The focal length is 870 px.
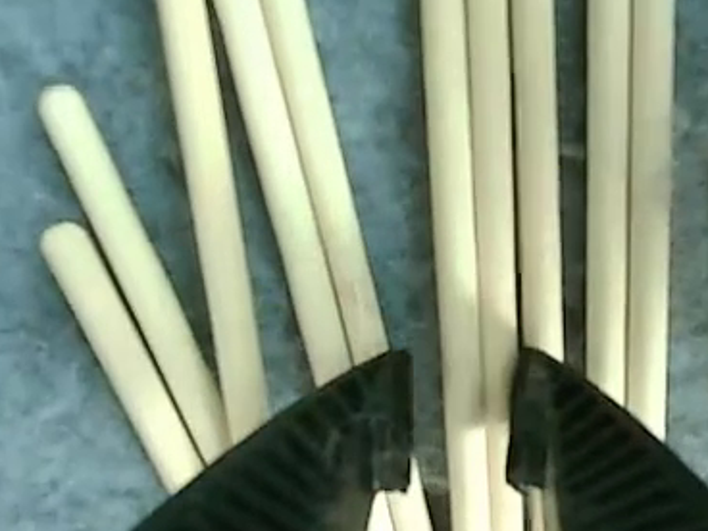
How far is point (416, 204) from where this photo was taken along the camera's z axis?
0.401 ft

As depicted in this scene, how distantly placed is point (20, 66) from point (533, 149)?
69 mm

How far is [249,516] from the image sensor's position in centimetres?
9.6

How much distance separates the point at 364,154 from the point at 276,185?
0.013m

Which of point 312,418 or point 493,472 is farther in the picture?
point 493,472

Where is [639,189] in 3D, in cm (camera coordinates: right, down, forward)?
(3.9, -1.0, 11.5)

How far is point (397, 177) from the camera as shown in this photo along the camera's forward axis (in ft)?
0.398

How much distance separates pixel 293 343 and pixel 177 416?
0.063ft

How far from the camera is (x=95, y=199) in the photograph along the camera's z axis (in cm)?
12.2

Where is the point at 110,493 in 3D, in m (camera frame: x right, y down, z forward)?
(-0.035, 0.033, 0.135)

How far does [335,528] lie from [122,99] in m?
0.063

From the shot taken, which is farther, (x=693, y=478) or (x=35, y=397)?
(x=35, y=397)

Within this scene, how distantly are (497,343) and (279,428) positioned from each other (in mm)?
35

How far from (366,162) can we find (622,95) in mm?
36

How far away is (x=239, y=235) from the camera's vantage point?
0.400 feet

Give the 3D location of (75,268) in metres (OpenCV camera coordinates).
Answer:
(-0.037, 0.000, 0.124)

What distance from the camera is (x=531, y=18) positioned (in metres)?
0.110

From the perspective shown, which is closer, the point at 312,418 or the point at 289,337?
the point at 312,418

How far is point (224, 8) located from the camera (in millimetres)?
112

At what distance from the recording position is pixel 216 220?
0.394ft

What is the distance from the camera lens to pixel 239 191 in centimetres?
12.3
